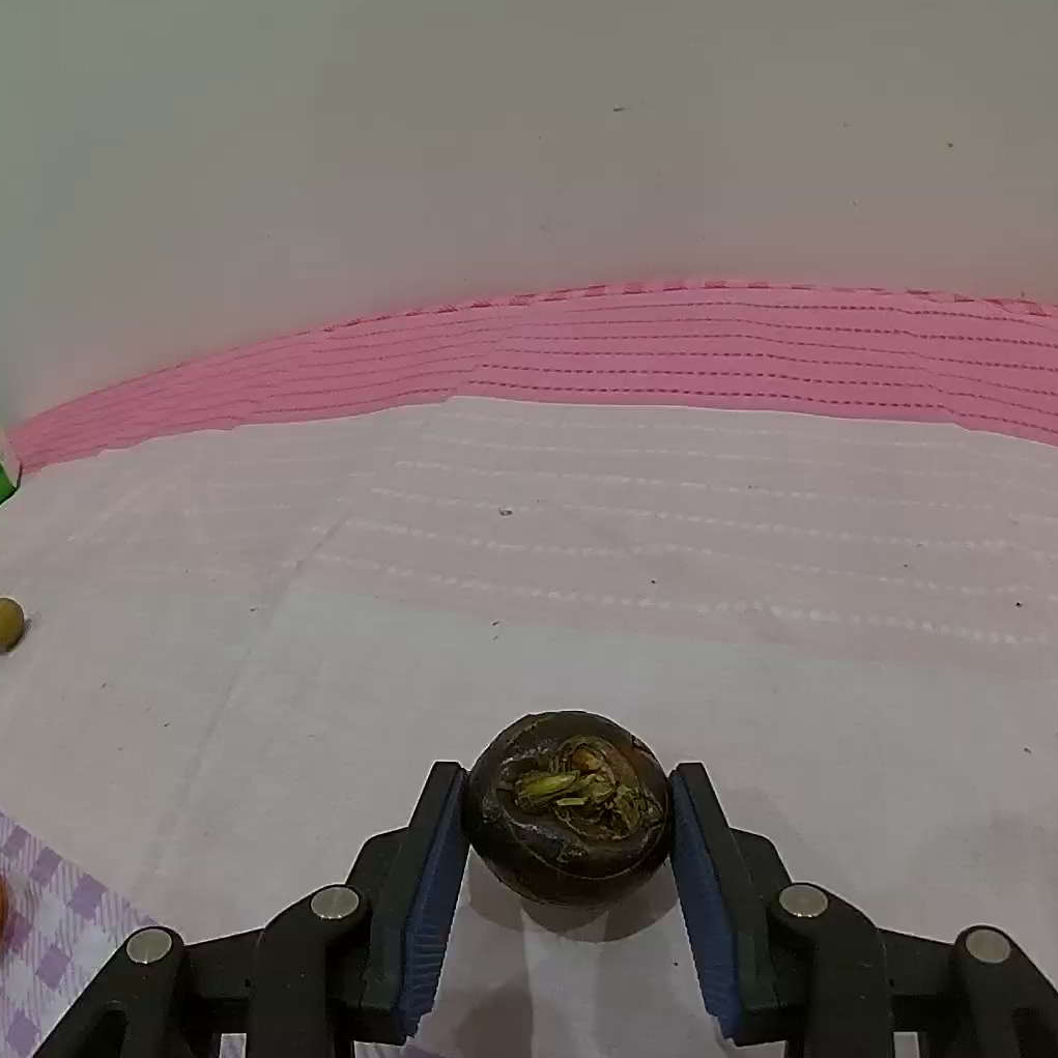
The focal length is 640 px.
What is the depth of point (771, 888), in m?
0.08
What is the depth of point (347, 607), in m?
0.20
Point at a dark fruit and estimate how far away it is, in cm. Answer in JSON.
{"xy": [567, 818], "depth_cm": 10.3}
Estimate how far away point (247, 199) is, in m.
0.36
